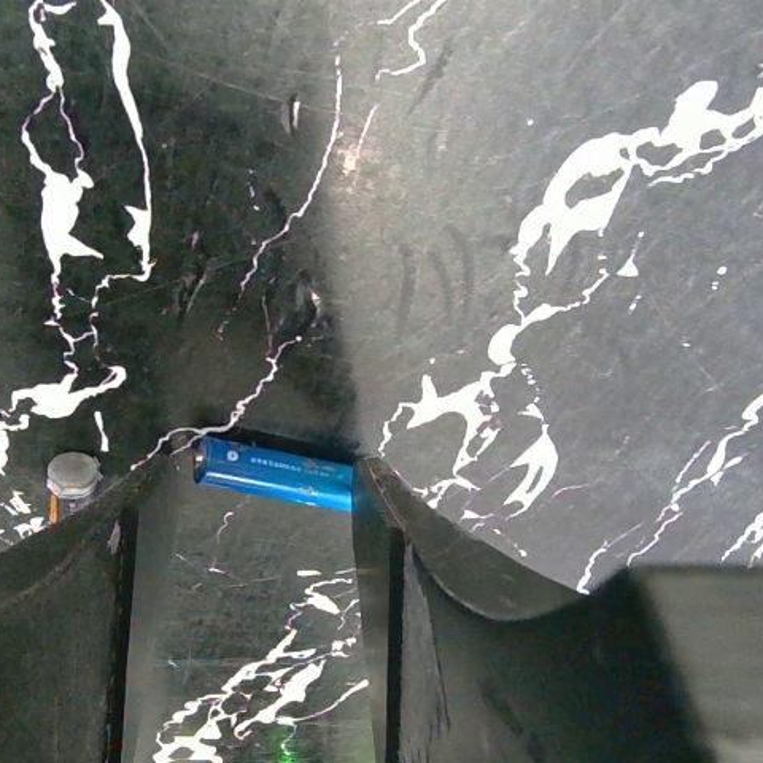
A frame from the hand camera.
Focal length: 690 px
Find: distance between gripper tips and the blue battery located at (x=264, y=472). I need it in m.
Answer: 0.002 meters.
